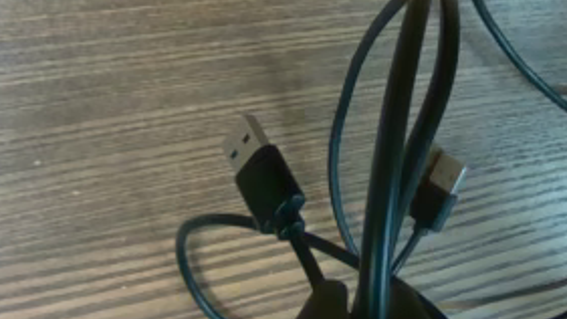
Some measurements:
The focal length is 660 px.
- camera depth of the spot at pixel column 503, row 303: 294 mm.
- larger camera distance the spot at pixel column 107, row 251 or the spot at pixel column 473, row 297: The spot at pixel column 473, row 297.
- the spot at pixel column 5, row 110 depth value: 200 mm.
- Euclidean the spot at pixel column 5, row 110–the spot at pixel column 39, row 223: 38 mm.
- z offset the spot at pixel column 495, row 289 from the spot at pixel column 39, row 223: 71 mm.
